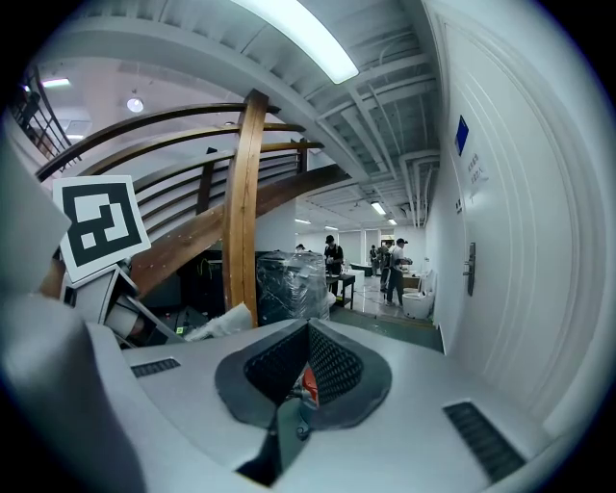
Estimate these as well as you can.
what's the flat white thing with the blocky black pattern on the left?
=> a square fiducial marker
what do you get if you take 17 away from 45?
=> 45 minus 17 is 28.
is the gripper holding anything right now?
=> no, it doesn't look like the gripper is holding anything.
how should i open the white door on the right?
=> by its metal handle
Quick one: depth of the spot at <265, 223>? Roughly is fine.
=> 2.5 m
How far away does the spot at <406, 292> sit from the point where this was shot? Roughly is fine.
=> 3.0 m
